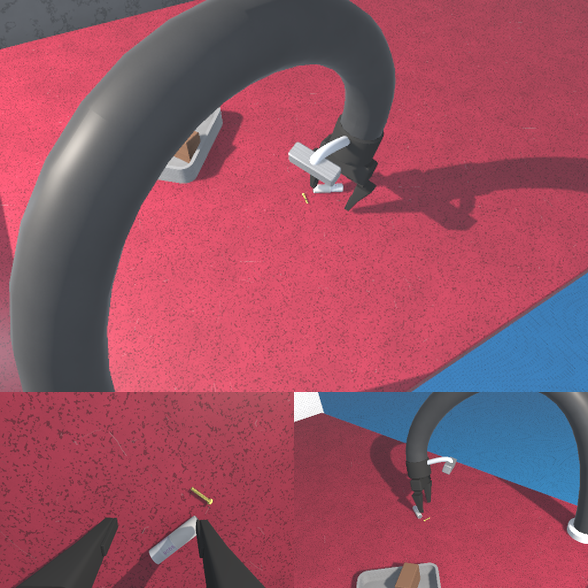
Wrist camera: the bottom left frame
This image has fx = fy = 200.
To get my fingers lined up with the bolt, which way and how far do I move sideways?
right 0.037 m
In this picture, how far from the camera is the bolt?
0.165 m
